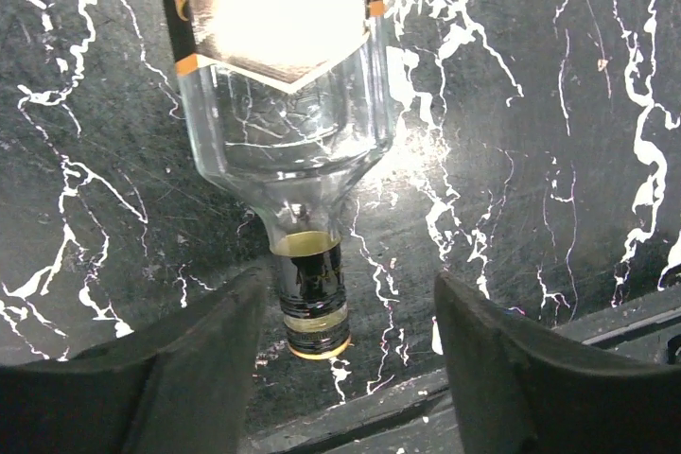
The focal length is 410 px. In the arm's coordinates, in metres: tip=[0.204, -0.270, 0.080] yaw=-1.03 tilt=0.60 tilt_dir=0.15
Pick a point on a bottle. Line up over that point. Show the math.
Bottle: pixel (283, 61)
Going straight down, the gripper lands at: (338, 262)
Error right in the image ~ -0.020 m
Error up in the image ~ 0.073 m
Image right, in the arm's axes = (cos(yaw), sin(yaw)) = (cos(-1.03), sin(-1.03)) = (0.515, -0.857)
Image up, in the arm's axes = (-sin(yaw), cos(yaw)) = (0.857, 0.515)
Move = error right * image right + error up * image up = -0.020 * (0.515, -0.857) + 0.073 * (0.857, 0.515) = (0.052, 0.055) m
Target = tip + move = (0.204, -0.270) + (0.052, 0.055) = (0.256, -0.215) m
Distance to move = sqrt(0.052**2 + 0.055**2) = 0.076 m
Lined up before the move (within 0.02 m)? 0.076 >= 0.02, so no
